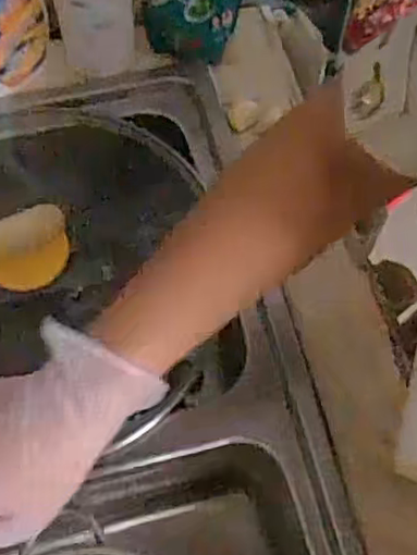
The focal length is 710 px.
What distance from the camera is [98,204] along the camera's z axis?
0.65 m

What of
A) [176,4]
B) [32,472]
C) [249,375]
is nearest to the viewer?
[32,472]

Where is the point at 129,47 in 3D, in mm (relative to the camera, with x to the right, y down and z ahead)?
(-74, -213, 640)

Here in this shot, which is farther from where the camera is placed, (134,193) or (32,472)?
(134,193)

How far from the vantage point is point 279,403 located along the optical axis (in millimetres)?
559

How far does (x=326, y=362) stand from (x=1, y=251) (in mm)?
267

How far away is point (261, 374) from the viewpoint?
560 millimetres

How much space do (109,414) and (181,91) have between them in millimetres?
363

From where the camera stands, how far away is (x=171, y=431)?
0.55 m

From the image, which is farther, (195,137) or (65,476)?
(195,137)

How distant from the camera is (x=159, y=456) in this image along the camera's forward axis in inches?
21.37

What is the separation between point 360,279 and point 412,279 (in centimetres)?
7.4

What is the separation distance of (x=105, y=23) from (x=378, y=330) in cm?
35.7

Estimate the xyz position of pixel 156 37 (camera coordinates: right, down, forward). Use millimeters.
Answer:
(-49, -223, 641)

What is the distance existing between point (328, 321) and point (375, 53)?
265mm

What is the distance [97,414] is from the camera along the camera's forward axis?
1.296ft

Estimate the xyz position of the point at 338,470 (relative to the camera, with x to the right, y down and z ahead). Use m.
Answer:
(0.099, 0.146, 0.549)

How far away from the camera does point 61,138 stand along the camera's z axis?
0.65 metres

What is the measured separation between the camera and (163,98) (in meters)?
0.66

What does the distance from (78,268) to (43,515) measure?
0.29m

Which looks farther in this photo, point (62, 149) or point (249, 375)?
point (62, 149)

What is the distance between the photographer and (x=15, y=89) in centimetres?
65.0

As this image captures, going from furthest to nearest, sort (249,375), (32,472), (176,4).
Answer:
(176,4)
(249,375)
(32,472)
